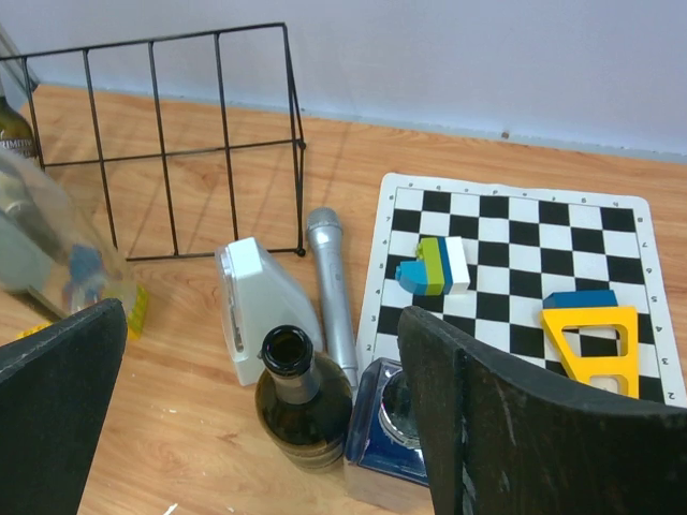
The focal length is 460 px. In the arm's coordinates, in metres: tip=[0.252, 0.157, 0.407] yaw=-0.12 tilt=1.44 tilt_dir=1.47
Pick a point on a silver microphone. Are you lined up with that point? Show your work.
Silver microphone: at (324, 230)
Spot straight below the gripper: (309, 435)
Error right in the image: about 0.016 m
Error up in the image: about 0.274 m
Image right, in the arm's axes = (cos(yaw), sin(yaw)) = (cos(-0.12), sin(-0.12)) = (0.993, -0.120)
Image up, in the arm's axes = (-sin(yaw), cos(yaw)) = (0.120, 0.993)
Move = error right * image right + error up * image up = 0.016 * (0.993, -0.120) + 0.274 * (0.120, 0.993) = (0.049, 0.270) m
New position = tip + move = (0.252, 0.157) + (0.049, 0.270) = (0.301, 0.427) m
Length of the move = sqrt(0.049^2 + 0.270^2) = 0.274 m
Lined up (within 0.02 m)? 0.274 >= 0.02, so no
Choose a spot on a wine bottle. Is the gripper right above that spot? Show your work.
Wine bottle: at (303, 396)
Spot straight below the gripper: (309, 435)
Error right in the image: about 0.000 m
Error up in the image: about 0.014 m
Image right, in the arm's axes = (cos(yaw), sin(yaw)) = (cos(-0.12), sin(-0.12)) = (0.993, -0.120)
Image up, in the arm's axes = (-sin(yaw), cos(yaw)) = (0.120, 0.993)
Move = error right * image right + error up * image up = 0.000 * (0.993, -0.120) + 0.014 * (0.120, 0.993) = (0.002, 0.014) m
New position = tip + move = (0.252, 0.157) + (0.002, 0.014) = (0.254, 0.171) m
Length of the move = sqrt(0.002^2 + 0.014^2) = 0.014 m
Lined up (within 0.02 m)? 0.014 < 0.02, so yes
